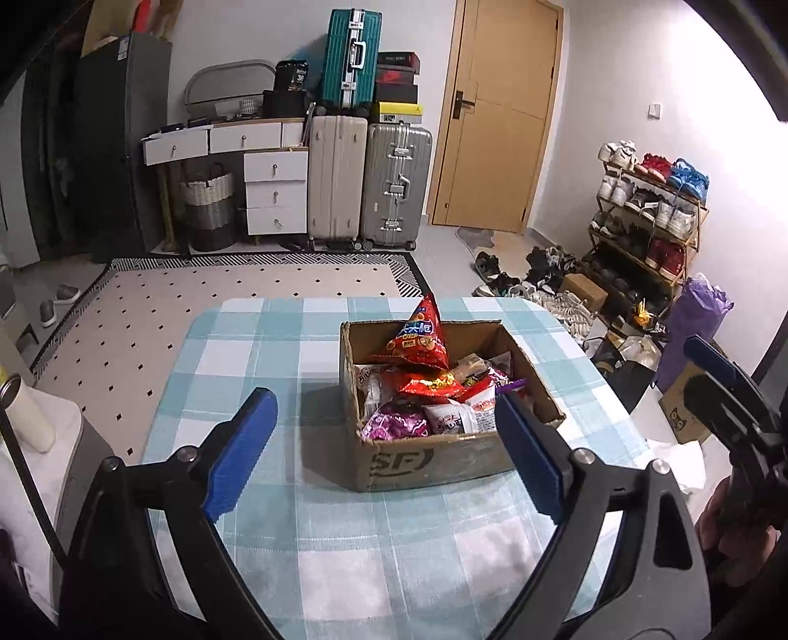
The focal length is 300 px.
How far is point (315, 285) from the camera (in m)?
1.40
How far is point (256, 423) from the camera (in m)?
0.10
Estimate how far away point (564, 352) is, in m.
0.49
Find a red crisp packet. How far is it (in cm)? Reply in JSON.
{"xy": [419, 343], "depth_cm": 29.6}
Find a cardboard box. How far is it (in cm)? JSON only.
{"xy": [575, 283], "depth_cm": 142.5}
